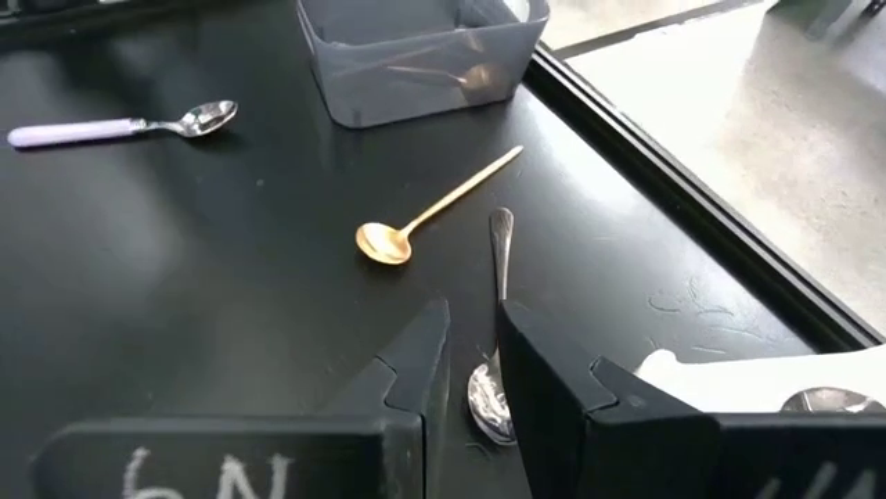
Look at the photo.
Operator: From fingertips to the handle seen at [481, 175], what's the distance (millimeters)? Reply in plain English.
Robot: About 267 mm straight-line.
